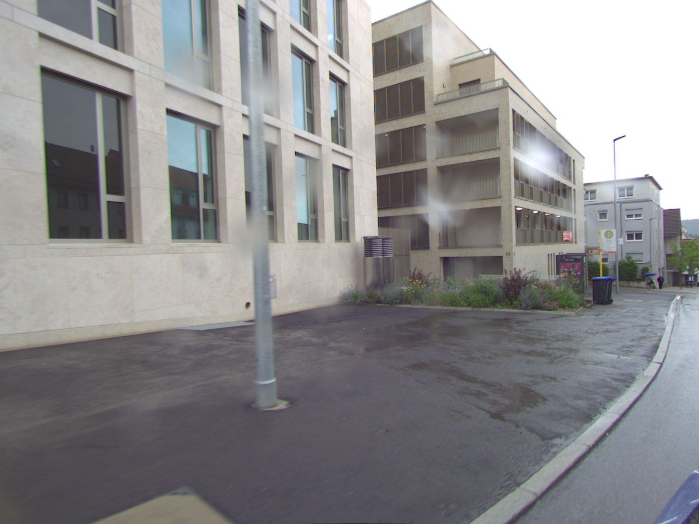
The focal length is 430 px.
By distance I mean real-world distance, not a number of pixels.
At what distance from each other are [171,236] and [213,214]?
2.17 meters

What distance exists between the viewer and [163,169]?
34.1 ft

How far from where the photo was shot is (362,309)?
50.3 ft

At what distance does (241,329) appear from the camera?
10.4 metres

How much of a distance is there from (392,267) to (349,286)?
5.37 metres

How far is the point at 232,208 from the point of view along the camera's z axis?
12.5 metres

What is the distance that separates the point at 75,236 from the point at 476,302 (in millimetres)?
12170

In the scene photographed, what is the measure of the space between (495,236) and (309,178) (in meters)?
16.8

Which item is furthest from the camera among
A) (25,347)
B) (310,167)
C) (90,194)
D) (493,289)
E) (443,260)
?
(443,260)

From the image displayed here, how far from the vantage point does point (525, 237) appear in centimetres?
2760

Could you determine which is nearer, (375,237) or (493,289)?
(493,289)

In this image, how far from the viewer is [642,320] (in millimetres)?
11871

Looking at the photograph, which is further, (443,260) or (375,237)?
(443,260)

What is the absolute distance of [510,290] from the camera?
15.6 m

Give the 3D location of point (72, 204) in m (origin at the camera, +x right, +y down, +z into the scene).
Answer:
(-5.57, -1.12, 8.85)

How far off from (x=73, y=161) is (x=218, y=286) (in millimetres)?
4505

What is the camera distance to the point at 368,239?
19.0 meters

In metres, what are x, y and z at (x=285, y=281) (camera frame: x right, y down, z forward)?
(-2.18, 0.65, 14.73)

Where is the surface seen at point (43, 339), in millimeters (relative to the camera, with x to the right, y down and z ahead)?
(-5551, 1351, 8039)

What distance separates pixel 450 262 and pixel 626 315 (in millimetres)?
17917

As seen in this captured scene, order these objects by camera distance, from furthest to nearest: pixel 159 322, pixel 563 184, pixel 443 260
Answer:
pixel 563 184 > pixel 443 260 > pixel 159 322

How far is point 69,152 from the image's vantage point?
8792mm

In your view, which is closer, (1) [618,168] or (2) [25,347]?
(2) [25,347]
